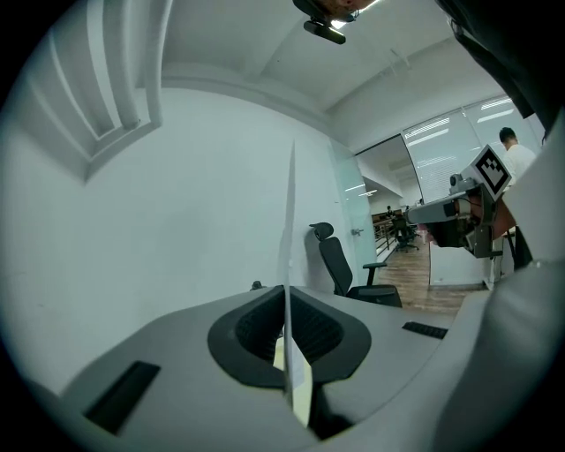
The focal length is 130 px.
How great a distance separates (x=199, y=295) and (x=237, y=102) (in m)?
1.816

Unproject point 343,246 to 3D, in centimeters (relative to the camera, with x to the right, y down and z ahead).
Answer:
(78.8, 30.4, 162.6)

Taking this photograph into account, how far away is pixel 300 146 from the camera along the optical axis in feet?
4.945

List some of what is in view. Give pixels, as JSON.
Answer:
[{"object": "paper", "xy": [298, 379]}]

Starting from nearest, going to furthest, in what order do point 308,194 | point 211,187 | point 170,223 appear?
point 170,223, point 211,187, point 308,194

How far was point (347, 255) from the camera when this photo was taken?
1.647 m

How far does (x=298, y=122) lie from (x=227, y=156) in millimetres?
1287

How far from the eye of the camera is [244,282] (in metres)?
0.891

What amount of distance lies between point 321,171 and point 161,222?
1.747 m

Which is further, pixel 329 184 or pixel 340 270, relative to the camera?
pixel 329 184

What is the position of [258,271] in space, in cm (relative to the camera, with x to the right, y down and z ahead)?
(-19.0, 36.5, 96.5)

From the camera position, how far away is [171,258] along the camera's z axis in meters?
0.663

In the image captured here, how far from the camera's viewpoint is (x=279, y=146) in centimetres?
130.4

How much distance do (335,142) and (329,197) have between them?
1217mm

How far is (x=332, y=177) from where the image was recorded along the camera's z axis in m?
1.772

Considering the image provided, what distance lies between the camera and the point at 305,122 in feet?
5.598

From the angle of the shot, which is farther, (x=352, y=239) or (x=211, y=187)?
(x=352, y=239)

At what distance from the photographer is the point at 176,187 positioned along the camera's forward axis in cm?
73.6
